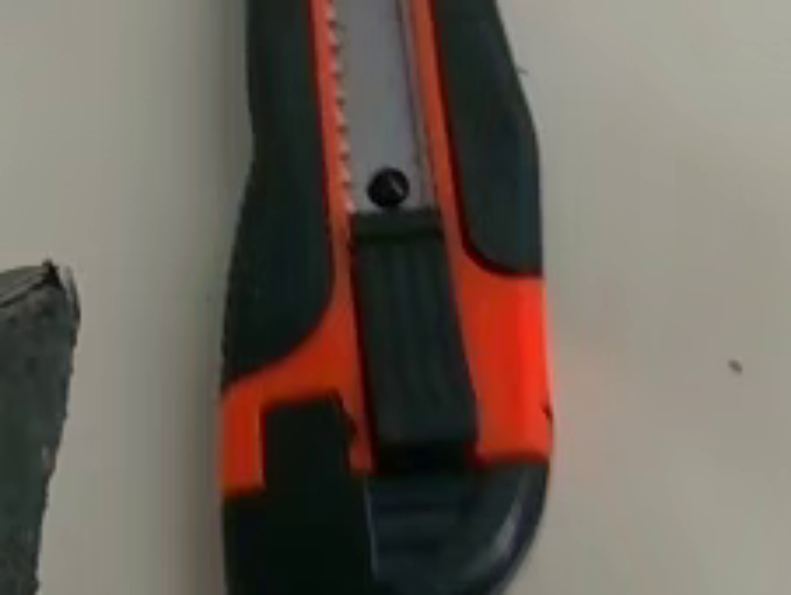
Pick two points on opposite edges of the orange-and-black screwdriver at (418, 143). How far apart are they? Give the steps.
Real span ≈ 3.7 cm
Endpoints: (253, 143), (533, 143)
Span in pixels = 533 - 253 = 280 px
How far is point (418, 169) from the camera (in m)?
0.184
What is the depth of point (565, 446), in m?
0.169
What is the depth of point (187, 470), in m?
0.166
